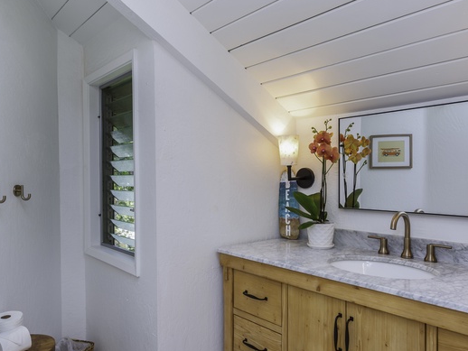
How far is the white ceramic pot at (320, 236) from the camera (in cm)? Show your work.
Opposite edges: (307, 235), (334, 235)
Real size ≈ 13.5 cm
Size in pixels = 334 − 307 = 27 px
Focal length ≈ 360 px
Depth = focal length × real size ÷ size in pixels = 360 × 13.5 ÷ 27 = 180.0 cm
